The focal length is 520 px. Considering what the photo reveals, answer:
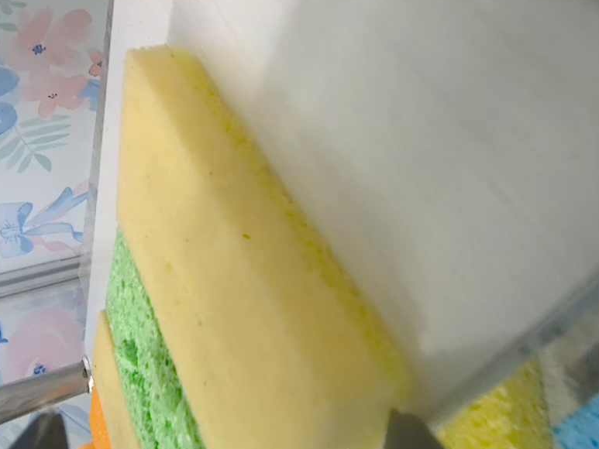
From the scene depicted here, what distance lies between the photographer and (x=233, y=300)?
0.420 ft

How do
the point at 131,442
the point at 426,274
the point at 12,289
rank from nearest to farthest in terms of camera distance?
the point at 426,274
the point at 131,442
the point at 12,289

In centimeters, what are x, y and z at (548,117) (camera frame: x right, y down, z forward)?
(3.4, -1.5, 7.7)

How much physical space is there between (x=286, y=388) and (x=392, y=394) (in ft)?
0.069

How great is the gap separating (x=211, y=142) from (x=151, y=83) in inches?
1.24

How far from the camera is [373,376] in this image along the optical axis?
0.350 ft

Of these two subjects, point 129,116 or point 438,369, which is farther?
point 129,116

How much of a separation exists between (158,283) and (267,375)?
0.215 ft

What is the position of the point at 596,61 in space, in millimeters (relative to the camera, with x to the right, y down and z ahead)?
(37, -20, 70)

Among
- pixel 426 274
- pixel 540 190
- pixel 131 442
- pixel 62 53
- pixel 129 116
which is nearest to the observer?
pixel 540 190

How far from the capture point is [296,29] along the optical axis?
0.120 m

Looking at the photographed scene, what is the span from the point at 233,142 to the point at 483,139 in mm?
74

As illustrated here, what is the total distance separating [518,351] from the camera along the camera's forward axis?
0.092 m

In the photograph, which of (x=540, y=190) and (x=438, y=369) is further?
(x=438, y=369)

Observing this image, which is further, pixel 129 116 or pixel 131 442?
pixel 131 442

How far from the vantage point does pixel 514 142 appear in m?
0.082

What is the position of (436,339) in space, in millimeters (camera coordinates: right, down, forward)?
(24, 19, 104)

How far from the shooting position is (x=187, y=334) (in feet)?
0.507

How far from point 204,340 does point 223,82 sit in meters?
0.070

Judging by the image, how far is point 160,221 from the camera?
15.9 centimetres

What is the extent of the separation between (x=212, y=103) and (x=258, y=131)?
0.019 metres

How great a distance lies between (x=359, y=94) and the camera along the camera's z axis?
10.8cm

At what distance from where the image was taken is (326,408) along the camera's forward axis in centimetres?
10.5
